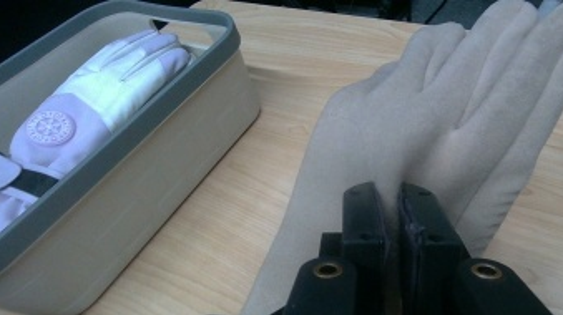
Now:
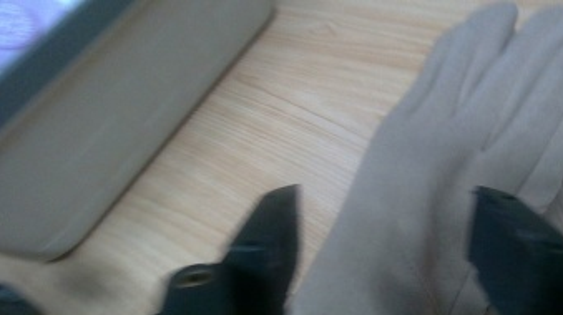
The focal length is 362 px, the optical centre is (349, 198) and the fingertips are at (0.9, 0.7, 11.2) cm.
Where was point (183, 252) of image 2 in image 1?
[187, 310]
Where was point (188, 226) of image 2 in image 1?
[191, 288]
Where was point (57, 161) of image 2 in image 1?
[90, 238]
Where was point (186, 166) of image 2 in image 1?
[187, 238]
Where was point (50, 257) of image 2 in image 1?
out of view
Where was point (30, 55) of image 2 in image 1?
[83, 165]
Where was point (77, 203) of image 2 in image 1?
[98, 270]
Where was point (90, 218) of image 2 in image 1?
[105, 282]
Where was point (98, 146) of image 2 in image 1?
[120, 224]
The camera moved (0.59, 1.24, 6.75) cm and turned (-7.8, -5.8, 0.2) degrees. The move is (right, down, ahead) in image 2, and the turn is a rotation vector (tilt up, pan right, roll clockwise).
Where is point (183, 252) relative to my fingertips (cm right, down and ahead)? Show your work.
Match in image 1: (187, 310)
Lens distortion: small
Without the rotation = (187, 310) rotated by (7.8, 5.8, -0.2) degrees = (234, 255)
Shift in x = 234 - 183 = 51 px
Pixels from centre = 234 - 349 = -115 px
Depth = (focal length * move right - pixels from centre * move ahead) / shift = (362 * 0.59 - (-115) * 6.75) / 51 = (213.58 - (-776.25)) / 51 = 989.83 / 51 = 19.4 cm
Right of the camera = (x - centre x) * depth / focal length = (183 - 349) * 19.4 / 362 = -8.9 cm
Down from the camera = (y - centre y) * depth / focal length = (252 - 198) * 19.4 / 362 = 2.9 cm
From the fingertips = (right, down, depth) - fingertips = (-8.9, 2.9, 19.4) - (0.9, 0.7, 11.2) = (-9.8, 2.2, 8.2) cm
Between the fingers? no
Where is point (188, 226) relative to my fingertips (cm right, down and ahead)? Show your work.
Match in image 1: (191, 288)
Lens distortion: small
Without the rotation = (191, 288) rotated by (7.8, 5.8, -0.2) degrees = (236, 235)
Shift in x = 236 - 188 = 48 px
Pixels from centre = 236 - 349 = -113 px
Depth = (focal length * move right - pixels from centre * move ahead) / shift = (362 * 0.59 - (-113) * 6.75) / 48 = (213.58 - (-762.75)) / 48 = 976.33 / 48 = 20.3 cm
Right of the camera = (x - centre x) * depth / focal length = (188 - 349) * 20.3 / 362 = -9.0 cm
Down from the camera = (y - centre y) * depth / focal length = (226 - 198) * 20.3 / 362 = 1.6 cm
From the fingertips = (right, down, depth) - fingertips = (-9.0, 1.6, 20.3) - (0.9, 0.7, 11.2) = (-9.9, 0.9, 9.1) cm
Between the fingers? no
